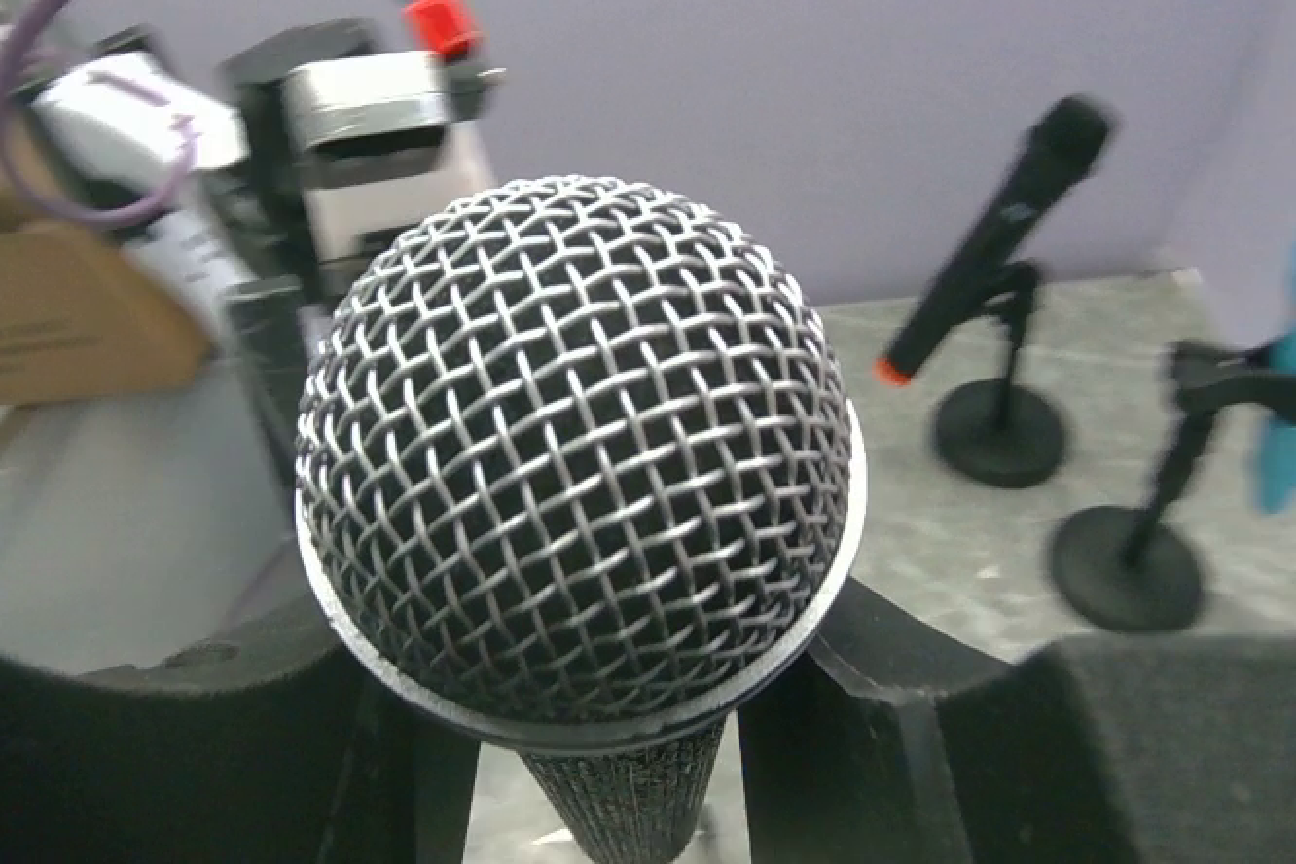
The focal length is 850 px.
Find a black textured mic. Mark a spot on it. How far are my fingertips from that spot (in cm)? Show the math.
Where the fingertips would meet: pixel (613, 499), depth ≈ 14.9 cm
Black textured mic: pixel (580, 456), depth ≈ 6.4 cm
Ahead = object depth − fingertip depth = 6.4 − 14.9 = -8.5 cm
Right of the fingertips ≈ 0.1 cm
Down from the fingertips ≈ -1.4 cm
Total distance = √(ahead² + right² + down²) = √((-8.5)² + 0.1² + (-1.4)²) = 8.6 cm
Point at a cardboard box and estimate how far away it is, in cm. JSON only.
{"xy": [8, 314], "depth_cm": 86.6}
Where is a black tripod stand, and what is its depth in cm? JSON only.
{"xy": [1125, 573], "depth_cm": 61.3}
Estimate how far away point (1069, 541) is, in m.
0.639
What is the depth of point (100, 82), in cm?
48.3
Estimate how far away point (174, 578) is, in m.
0.757
